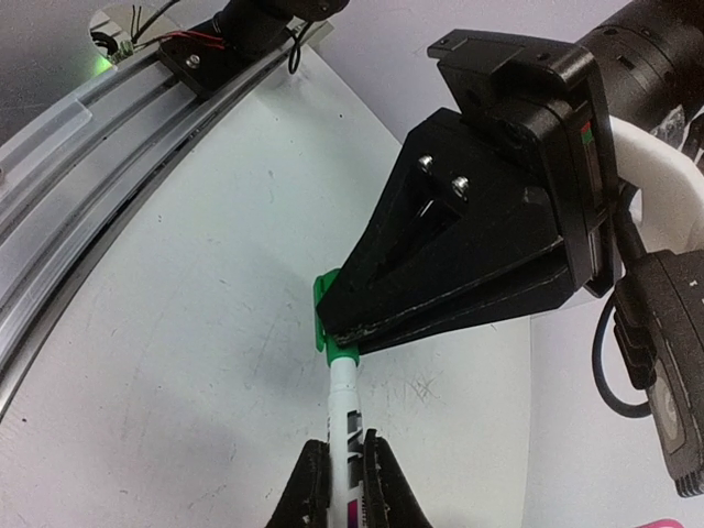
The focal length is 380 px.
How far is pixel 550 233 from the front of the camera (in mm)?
90

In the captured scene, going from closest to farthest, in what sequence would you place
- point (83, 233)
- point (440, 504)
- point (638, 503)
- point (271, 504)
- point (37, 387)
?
1. point (37, 387)
2. point (83, 233)
3. point (271, 504)
4. point (440, 504)
5. point (638, 503)

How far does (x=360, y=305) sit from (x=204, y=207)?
0.691ft

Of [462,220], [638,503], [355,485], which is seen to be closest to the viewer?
[355,485]

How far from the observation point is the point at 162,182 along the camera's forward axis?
0.262 metres

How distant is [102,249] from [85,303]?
0.126ft

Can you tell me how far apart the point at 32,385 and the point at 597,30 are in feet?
1.056

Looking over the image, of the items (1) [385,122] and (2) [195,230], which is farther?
(1) [385,122]

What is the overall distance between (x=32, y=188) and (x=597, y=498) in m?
0.820

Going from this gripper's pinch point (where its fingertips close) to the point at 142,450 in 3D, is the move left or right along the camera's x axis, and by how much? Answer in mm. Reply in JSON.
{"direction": "left", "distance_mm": 126}

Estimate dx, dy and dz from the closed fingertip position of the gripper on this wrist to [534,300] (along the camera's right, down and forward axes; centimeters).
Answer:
(5.8, -4.0, 1.7)

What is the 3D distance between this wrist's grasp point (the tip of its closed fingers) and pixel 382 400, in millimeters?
276

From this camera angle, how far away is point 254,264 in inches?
11.89

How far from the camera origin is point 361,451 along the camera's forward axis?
3.45 inches

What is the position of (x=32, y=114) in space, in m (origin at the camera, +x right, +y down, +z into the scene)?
(-0.213, -0.103, 0.185)

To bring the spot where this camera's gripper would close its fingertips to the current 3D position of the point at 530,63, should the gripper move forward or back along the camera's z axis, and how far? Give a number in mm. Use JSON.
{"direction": "back", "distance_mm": 20}

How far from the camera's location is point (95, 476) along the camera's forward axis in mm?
165

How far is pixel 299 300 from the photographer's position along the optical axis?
1.065 ft

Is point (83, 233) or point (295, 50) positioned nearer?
point (83, 233)

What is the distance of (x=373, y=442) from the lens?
0.087 meters

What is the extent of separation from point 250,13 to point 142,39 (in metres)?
0.102

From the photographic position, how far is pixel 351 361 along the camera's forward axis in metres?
0.119

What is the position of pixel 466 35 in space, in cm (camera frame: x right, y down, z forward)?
(3.9, -7.4, 10.2)

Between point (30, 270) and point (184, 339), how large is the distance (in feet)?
0.369

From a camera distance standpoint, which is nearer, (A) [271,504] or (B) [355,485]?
(B) [355,485]

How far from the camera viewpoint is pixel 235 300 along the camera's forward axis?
27.9cm

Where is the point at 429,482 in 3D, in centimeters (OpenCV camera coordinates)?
(9.5, 23.8, 36.6)
